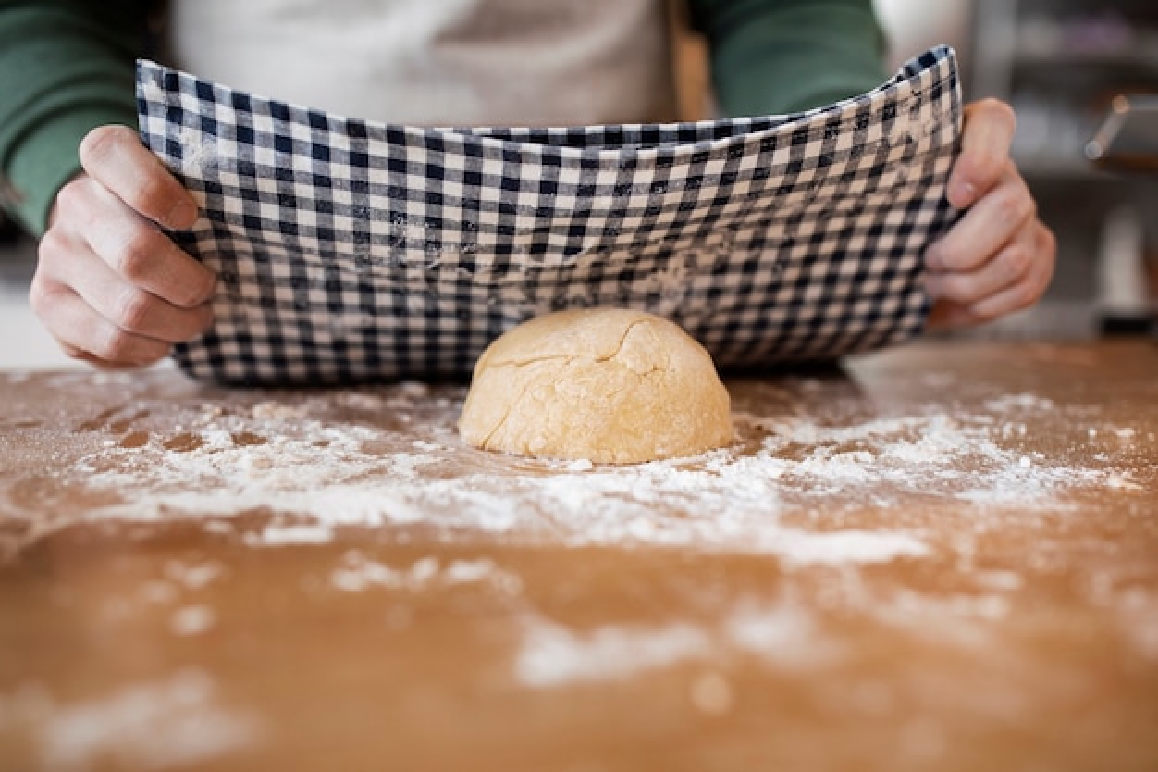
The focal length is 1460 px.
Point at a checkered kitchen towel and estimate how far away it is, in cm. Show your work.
Pixel: (554, 226)
Edges: (176, 237), (953, 215)
Size in the image = √((953 - 176)² + (237 - 215)²) = 777 px
Physical size ≈ 30.2 cm
Distance = focal length · physical size / size in the image = 1460 · 30.2 / 777 = 56.7 cm
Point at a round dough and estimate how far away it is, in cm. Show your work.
Pixel: (596, 391)
Edges: (470, 389), (727, 395)
Size in the image = √((727 - 470)² + (395 - 389)²) = 257 px
Physical size ≈ 9.7 cm
Distance = focal length · physical size / size in the image = 1460 · 9.7 / 257 = 55.1 cm
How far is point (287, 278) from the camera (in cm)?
58.8
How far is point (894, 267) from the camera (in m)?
0.637
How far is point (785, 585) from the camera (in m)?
0.429
